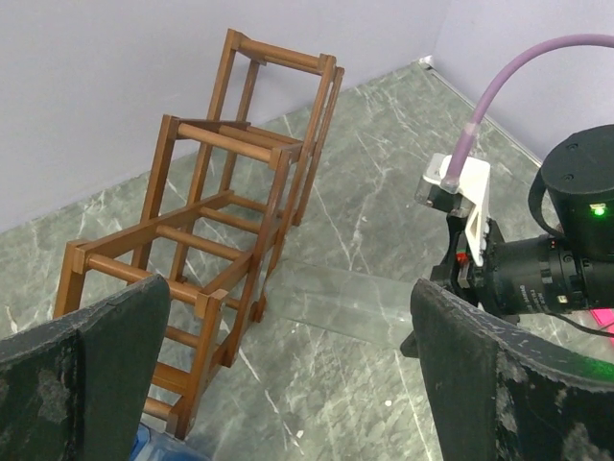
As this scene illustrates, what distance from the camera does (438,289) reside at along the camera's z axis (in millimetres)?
127

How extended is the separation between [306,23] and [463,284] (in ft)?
1.674

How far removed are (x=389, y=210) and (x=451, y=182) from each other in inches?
14.74

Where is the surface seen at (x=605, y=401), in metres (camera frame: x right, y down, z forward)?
(0.040, 0.023, 0.054)

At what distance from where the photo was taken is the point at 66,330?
0.294ft

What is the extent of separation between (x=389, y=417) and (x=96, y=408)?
1.507 ft

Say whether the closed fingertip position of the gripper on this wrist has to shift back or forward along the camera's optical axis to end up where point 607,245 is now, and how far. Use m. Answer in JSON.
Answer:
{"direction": "forward", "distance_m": 0.094}

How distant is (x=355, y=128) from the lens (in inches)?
29.30

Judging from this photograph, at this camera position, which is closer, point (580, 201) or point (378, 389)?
point (580, 201)

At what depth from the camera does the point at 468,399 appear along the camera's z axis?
97 millimetres

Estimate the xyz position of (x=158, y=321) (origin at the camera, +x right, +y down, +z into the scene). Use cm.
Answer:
(-4.9, 3.0, 13.6)

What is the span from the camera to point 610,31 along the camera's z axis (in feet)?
1.984

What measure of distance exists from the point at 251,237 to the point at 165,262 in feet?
0.410

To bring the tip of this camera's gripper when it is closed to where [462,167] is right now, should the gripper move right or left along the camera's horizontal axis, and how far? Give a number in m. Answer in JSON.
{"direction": "right", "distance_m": 0.112}

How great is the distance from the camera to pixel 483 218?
0.294 metres

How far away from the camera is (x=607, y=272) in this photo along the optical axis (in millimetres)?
260

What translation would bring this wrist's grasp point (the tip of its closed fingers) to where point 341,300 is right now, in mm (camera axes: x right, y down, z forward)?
(53, 77, 417)

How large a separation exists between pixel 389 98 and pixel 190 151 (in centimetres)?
38.6

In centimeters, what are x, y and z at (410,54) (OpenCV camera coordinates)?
(20.9, -35.7, 83.9)

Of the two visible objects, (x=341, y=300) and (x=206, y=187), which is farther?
(x=206, y=187)

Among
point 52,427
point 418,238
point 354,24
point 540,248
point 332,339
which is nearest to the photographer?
point 52,427

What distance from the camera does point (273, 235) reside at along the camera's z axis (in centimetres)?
48.4

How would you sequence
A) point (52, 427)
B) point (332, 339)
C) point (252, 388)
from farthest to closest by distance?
point (332, 339) → point (252, 388) → point (52, 427)

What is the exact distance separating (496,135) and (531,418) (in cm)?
78.7

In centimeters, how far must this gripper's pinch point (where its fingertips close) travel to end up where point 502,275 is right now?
21.3

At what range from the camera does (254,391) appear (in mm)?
495

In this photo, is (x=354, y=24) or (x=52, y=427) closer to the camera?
(x=52, y=427)
